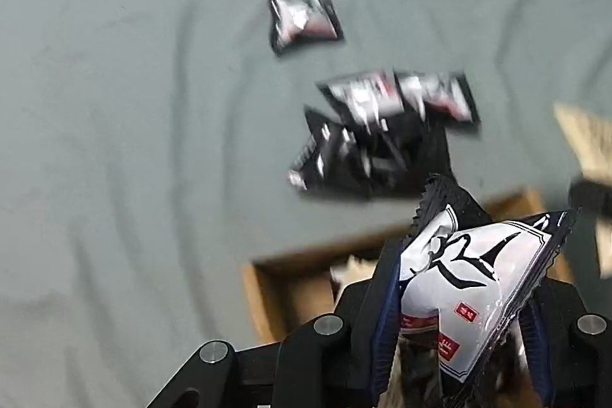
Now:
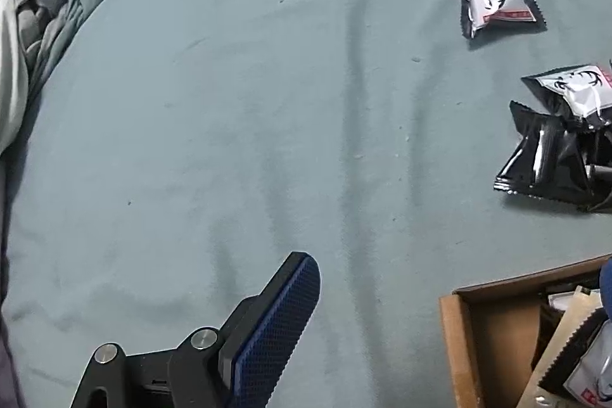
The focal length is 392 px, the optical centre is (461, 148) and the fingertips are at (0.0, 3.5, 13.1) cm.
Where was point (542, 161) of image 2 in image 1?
[326, 160]
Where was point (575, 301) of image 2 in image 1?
[350, 271]
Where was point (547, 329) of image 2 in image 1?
[336, 296]
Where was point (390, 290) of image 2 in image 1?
[212, 272]
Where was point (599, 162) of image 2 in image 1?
[377, 158]
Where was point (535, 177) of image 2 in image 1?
[320, 174]
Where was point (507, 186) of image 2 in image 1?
[299, 181]
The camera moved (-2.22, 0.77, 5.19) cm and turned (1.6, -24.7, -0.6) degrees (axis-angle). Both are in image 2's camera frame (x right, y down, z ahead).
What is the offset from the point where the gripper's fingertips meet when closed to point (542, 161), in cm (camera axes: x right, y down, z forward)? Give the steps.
Match in image 1: (326, 160)
Lens distortion: too large to triangulate
Depth ≈ 21.4 cm
Right of the camera = (x − centre x) × depth / focal length = (542 − 461) × 21.4 / 392 = 4.4 cm
Down from the camera = (y − centre y) × depth / focal length = (161 − 148) × 21.4 / 392 = 0.7 cm
Offset = (right, down, depth) − fingertips = (4.4, 0.7, 21.4) − (0.0, 3.5, 13.1) = (4.4, -2.8, 8.3) cm
Would closing now pinch that exact spot? no
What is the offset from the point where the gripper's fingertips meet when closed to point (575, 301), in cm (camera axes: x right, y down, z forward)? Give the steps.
Match in image 1: (350, 271)
Lens distortion: too large to triangulate
Depth ≈ 16.6 cm
Right of the camera ≈ 5.2 cm
Down from the camera ≈ 7.0 cm
Offset = (right, down, depth) − fingertips = (5.2, 7.0, 16.6) − (0.0, 3.5, 13.1) = (5.2, 3.5, 3.5) cm
Would closing now pinch that exact spot? no
